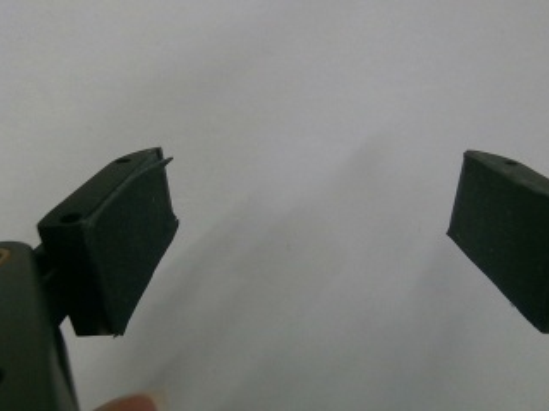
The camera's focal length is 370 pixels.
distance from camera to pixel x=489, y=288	13.3 cm.
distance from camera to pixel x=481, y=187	9.1 cm.
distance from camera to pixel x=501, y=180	8.3 cm.
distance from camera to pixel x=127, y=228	8.1 cm.
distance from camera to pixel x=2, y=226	12.6 cm.
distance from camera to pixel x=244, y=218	13.4 cm.
